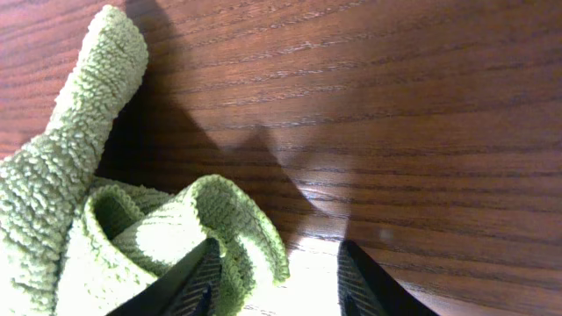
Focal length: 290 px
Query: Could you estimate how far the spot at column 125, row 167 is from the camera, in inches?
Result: The depth is 5 in.
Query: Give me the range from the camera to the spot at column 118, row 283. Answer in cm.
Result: Approximately 8 cm.
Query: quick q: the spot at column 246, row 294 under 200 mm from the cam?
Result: yes
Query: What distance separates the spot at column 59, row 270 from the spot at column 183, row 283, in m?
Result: It's about 0.05 m.
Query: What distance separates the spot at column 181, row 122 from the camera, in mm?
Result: 118 mm or so.
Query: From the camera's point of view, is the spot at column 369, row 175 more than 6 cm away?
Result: yes
